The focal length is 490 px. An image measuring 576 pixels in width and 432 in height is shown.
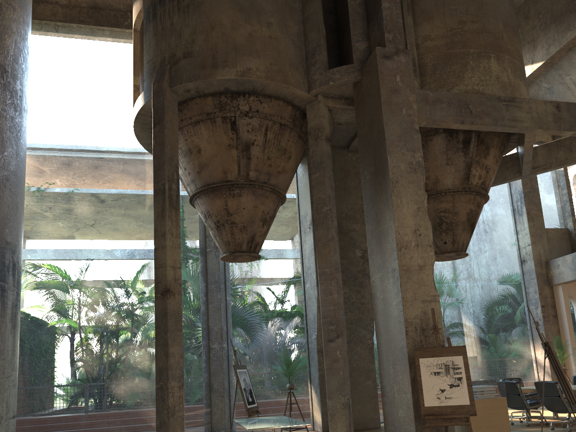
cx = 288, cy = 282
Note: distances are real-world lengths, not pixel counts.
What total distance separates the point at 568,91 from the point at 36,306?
128ft

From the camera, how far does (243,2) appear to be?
346 inches

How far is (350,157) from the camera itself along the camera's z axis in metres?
11.6

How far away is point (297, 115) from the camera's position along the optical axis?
377 inches

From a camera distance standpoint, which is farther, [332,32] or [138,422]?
[138,422]

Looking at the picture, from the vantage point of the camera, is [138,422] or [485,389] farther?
[138,422]

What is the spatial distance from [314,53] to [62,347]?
1933 centimetres

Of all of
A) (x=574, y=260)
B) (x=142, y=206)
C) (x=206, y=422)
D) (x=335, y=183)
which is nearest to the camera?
(x=335, y=183)

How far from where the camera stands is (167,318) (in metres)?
7.87

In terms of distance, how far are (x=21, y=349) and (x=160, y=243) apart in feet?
109

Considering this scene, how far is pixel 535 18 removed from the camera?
14.0 metres

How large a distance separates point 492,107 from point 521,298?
49272 millimetres

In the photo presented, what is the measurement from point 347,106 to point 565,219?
9.13m

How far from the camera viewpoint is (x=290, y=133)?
9.60 m

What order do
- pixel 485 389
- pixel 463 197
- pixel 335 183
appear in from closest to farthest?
pixel 463 197 → pixel 335 183 → pixel 485 389

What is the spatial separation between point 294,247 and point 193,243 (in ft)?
45.9

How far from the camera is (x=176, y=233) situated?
829 cm

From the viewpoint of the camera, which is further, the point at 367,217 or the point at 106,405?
the point at 106,405

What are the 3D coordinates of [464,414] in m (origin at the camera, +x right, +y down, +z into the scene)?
(2.30, 1.72, 6.46)

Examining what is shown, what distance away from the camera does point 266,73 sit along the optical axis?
864 centimetres

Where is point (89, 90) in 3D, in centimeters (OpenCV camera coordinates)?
(-1041, -1005, 2587)

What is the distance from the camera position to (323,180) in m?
9.04

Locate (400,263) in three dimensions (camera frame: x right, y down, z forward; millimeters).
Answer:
(1700, -291, 7451)
